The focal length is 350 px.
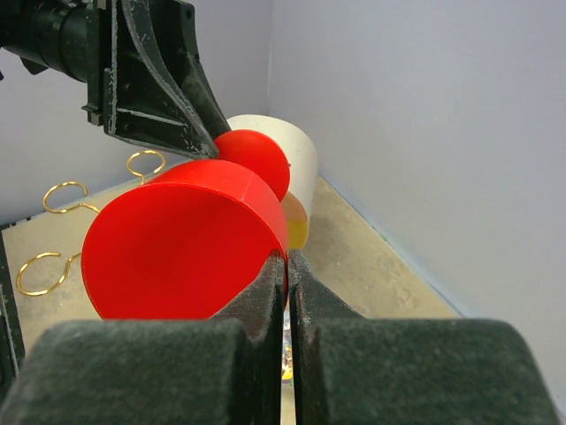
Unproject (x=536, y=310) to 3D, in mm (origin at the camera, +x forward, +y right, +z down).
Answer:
(566, 409, 154)

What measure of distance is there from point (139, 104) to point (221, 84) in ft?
2.190

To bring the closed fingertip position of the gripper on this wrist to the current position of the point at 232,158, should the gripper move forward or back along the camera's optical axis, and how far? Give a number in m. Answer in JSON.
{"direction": "forward", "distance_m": 0.126}

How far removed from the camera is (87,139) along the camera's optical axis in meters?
0.765

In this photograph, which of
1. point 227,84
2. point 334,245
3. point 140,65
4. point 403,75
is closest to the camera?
point 140,65

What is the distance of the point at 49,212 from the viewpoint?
782 millimetres

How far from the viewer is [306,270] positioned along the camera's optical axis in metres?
0.120

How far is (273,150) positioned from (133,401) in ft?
0.850

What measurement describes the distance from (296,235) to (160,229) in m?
0.472

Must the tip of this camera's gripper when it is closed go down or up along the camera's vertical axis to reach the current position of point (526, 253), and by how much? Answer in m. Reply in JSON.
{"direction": "down", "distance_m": 0.042}

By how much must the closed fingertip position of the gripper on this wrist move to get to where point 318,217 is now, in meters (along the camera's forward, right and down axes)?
(0.674, 0.072, -0.015)

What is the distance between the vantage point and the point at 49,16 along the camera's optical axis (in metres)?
0.253

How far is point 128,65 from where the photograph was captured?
243mm

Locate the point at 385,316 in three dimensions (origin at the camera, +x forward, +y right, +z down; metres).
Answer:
(0.675, 0.188, 0.194)

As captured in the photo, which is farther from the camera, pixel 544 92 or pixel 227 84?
pixel 227 84

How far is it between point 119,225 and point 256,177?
6.5 centimetres

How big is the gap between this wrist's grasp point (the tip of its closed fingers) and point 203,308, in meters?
0.049

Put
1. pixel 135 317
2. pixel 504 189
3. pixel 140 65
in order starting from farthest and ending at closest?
pixel 504 189 → pixel 140 65 → pixel 135 317

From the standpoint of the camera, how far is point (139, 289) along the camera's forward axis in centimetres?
15.3

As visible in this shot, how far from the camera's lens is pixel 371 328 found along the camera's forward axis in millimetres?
34

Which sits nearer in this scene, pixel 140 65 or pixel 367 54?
pixel 140 65

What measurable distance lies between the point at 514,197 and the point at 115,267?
1.861ft

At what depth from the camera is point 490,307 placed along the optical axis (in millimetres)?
644

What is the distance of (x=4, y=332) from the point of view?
593 millimetres

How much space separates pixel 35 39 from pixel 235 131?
16.6cm

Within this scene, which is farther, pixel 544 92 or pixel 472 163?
pixel 472 163

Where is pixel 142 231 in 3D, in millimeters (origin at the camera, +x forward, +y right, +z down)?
(146, -61, 6)
